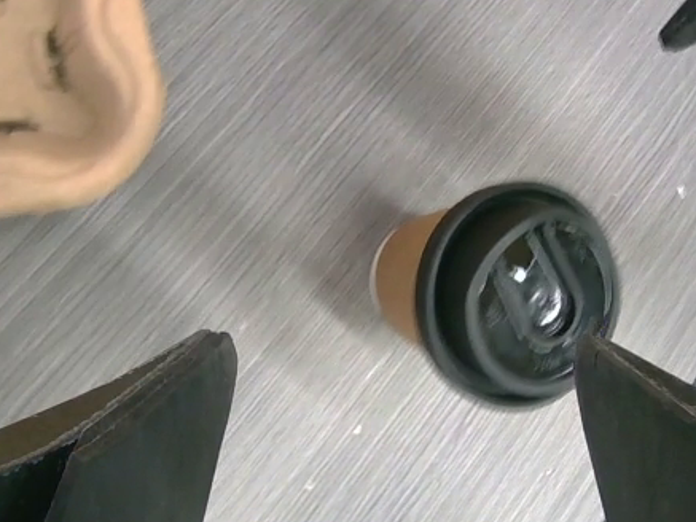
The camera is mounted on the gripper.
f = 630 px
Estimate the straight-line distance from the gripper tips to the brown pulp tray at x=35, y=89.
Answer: 0.177 m
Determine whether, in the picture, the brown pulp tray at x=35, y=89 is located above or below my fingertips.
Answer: above
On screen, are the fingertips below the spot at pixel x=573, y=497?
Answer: no
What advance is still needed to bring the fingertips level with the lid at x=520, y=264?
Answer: 0.062 m
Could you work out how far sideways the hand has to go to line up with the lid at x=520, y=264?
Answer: 0.041 m right
